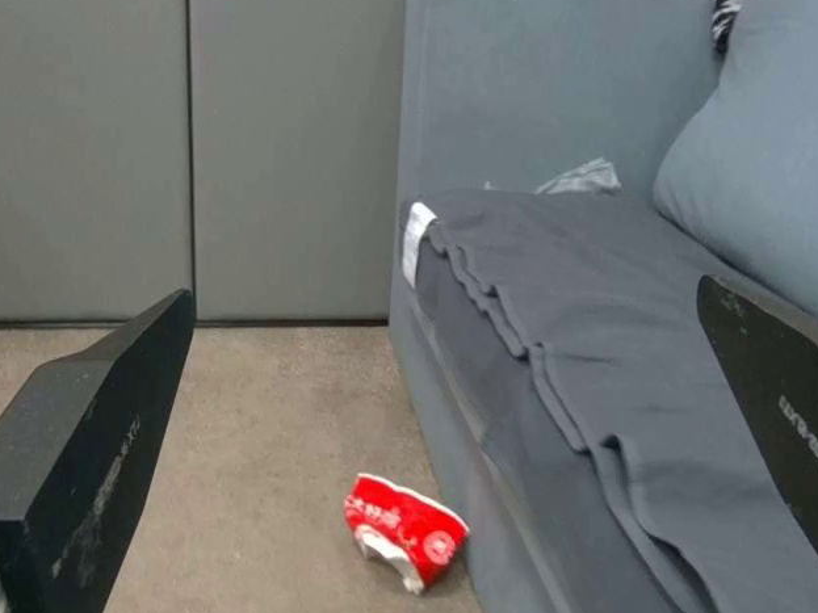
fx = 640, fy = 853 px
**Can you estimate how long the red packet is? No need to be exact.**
6 in

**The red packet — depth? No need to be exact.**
34 in

